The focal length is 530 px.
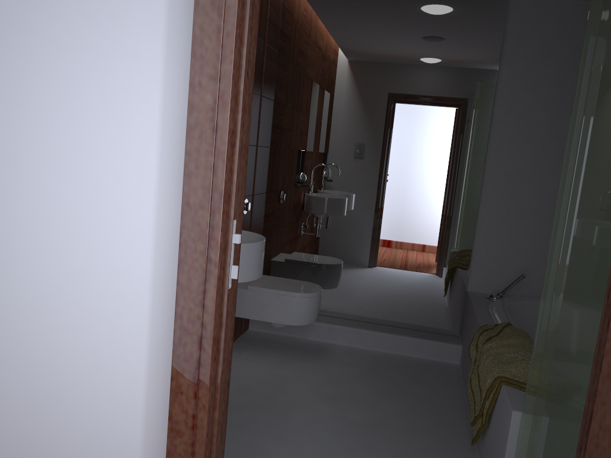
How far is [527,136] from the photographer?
3.35m

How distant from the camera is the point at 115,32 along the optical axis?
1.03 metres

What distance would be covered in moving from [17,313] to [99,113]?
48cm

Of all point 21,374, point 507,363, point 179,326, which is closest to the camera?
point 179,326

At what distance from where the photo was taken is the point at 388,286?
3635mm

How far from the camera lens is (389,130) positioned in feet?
11.5

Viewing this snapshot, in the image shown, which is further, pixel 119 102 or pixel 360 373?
pixel 360 373

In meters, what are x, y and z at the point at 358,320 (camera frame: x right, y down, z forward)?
(0.37, 0.64, 3.71)

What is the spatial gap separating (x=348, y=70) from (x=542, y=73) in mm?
1208

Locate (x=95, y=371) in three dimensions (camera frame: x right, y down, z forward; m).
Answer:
(-0.45, 0.31, 1.14)

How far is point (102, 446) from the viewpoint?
1156 mm

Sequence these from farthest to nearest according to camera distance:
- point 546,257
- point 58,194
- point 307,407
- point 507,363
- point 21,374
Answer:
1. point 546,257
2. point 307,407
3. point 507,363
4. point 21,374
5. point 58,194

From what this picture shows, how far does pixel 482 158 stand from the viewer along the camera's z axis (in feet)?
11.2

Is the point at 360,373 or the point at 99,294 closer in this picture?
the point at 99,294

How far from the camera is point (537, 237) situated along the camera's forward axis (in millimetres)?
3415

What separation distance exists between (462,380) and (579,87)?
6.73 ft

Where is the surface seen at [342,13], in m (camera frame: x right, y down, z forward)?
(0.24, -1.42, 3.48)

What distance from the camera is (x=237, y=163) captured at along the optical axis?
3.27ft

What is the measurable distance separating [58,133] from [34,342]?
0.46 meters

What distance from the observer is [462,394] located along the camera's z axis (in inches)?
118

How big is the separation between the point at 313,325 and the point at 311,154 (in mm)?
1177

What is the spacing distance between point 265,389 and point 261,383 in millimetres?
80

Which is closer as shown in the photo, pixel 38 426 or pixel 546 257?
pixel 38 426
